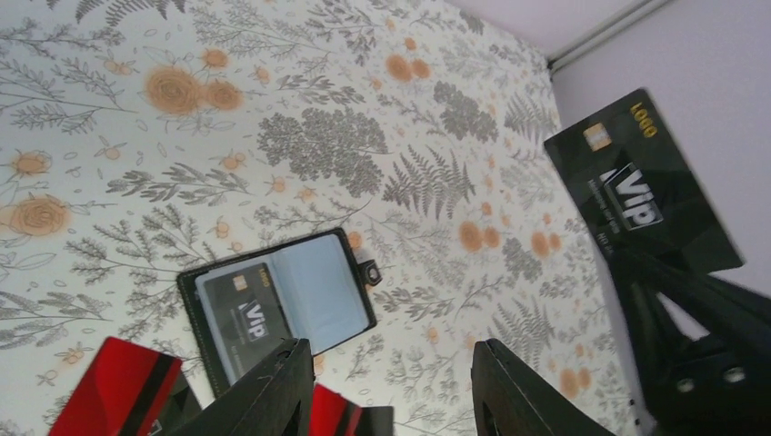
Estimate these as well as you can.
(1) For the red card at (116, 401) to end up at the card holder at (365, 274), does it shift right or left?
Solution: right
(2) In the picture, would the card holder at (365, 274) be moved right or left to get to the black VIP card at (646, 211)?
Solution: right
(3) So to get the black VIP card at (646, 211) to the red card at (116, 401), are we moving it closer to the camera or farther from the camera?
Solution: farther
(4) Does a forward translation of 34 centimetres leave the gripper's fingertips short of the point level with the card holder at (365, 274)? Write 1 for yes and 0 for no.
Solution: 0
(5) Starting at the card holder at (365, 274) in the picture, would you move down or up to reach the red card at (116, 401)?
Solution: down
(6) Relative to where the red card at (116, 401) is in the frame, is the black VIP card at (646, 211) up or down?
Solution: up
